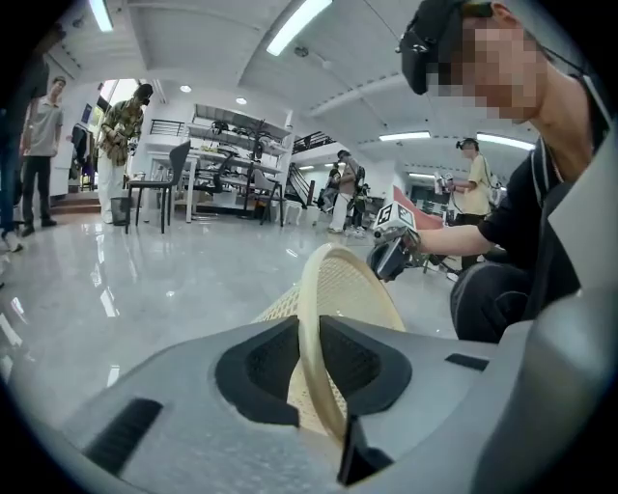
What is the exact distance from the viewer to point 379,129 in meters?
3.101

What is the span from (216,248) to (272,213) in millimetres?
1770

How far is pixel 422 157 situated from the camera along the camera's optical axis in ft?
12.105

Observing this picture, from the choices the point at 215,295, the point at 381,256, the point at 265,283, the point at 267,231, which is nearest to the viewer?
the point at 381,256

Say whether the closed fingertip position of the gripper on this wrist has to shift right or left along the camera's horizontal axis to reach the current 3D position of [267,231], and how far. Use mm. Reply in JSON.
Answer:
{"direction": "left", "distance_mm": 524}

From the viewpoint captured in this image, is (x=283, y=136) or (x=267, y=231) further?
(x=283, y=136)

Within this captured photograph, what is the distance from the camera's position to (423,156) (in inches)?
142.20

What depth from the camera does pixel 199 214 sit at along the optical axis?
2.010m

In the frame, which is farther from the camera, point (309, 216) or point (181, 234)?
point (309, 216)

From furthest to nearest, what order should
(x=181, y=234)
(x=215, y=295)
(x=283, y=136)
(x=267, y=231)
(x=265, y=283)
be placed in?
(x=283, y=136)
(x=267, y=231)
(x=181, y=234)
(x=265, y=283)
(x=215, y=295)

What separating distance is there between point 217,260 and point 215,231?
0.734 meters

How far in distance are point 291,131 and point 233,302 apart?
10.869ft

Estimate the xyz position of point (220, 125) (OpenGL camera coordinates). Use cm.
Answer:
(-148.4, 203.0, -182.1)

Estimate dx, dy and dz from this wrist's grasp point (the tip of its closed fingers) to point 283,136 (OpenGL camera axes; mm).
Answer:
(-572, 2496, -2671)

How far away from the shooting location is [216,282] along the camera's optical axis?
587 mm

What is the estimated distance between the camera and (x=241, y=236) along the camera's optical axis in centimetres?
133.9

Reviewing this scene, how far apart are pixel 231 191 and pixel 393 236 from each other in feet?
9.149

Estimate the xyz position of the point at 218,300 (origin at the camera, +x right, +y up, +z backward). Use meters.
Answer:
(-0.340, -0.207, -0.483)

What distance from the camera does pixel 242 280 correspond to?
0.653m

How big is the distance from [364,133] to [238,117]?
134.34 inches

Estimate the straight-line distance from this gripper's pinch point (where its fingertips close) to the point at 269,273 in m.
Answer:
0.712

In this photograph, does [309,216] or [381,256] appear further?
[309,216]

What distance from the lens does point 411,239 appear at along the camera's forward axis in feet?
0.908

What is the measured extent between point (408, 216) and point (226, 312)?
2.013ft

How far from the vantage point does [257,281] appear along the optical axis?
2.224ft

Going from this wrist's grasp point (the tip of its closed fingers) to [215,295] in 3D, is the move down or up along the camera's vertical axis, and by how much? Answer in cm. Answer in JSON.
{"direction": "down", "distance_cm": 14.3}

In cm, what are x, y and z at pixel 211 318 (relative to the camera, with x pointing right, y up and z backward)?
(-31.3, -23.6, -39.3)
